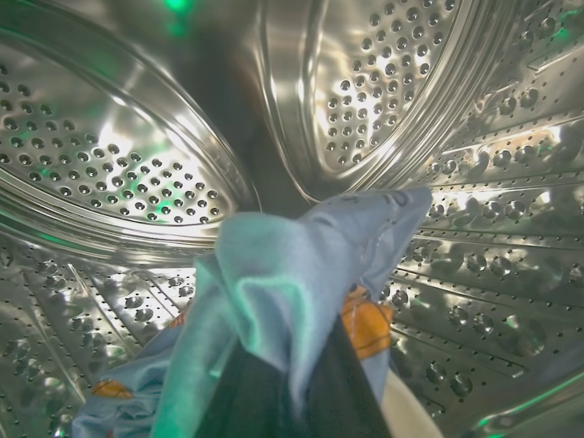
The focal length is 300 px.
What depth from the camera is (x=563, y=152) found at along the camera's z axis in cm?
18.3

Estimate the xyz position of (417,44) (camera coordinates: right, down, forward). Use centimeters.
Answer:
(10.6, -14.8, 24.4)

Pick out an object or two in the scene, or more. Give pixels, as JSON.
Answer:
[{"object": "clothes", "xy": [289, 273]}, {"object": "perforated steel drum", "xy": [94, 151]}]

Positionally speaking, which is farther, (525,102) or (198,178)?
(198,178)

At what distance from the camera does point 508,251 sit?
20.6cm

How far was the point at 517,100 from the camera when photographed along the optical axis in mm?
211

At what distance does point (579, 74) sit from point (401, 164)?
0.466 ft

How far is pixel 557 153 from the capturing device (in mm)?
186

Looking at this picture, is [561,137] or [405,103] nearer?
[561,137]

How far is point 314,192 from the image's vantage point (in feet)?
1.01

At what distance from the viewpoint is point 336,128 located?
0.910 feet

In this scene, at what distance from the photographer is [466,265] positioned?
226 millimetres

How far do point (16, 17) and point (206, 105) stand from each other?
13.1 centimetres

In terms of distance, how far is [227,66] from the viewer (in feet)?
0.74

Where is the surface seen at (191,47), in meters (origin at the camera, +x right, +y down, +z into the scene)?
(-0.074, -0.125, 0.214)

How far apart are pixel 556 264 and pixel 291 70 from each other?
0.23 meters

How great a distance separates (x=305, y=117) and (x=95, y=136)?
0.586 ft
